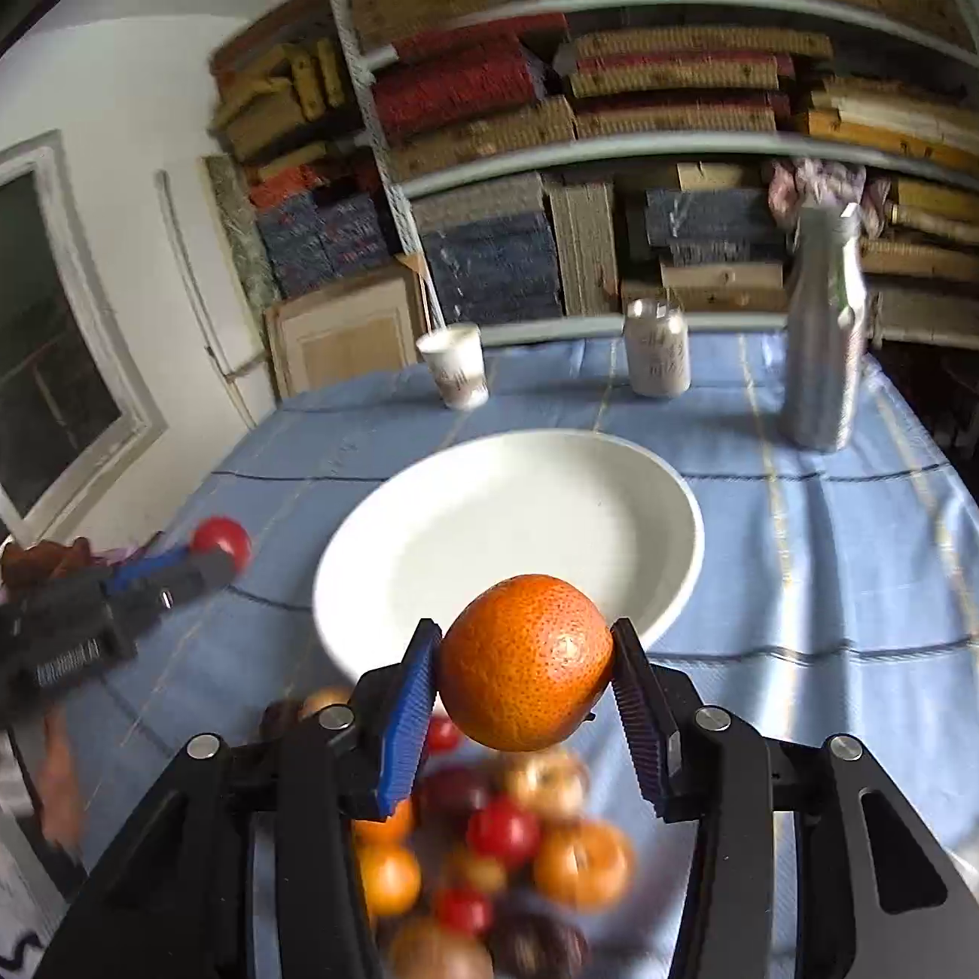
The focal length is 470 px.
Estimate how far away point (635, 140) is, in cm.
87.2
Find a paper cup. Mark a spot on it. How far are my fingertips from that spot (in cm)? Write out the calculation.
Where the fingertips would meet: pixel (531, 641), depth: about 12.9 cm
Paper cup: pixel (450, 352), depth: about 48.1 cm
Ahead = object depth - fingertip depth = 48.1 - 12.9 = 35.2 cm
Right of the fingertips: about -8.5 cm
Down from the fingertips: about -21.3 cm
Total distance = sqrt(ahead^2 + right^2 + down^2) = sqrt(35.2^2 + (-8.5)^2 + (-21.3)^2) = 42.0 cm
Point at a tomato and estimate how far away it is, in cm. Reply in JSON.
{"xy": [505, 831], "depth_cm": 15.4}
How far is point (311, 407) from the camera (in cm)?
65.1
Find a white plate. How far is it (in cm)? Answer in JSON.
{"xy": [580, 507], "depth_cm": 34.1}
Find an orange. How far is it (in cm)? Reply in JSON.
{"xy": [526, 657], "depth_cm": 9.8}
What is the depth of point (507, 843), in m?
0.152
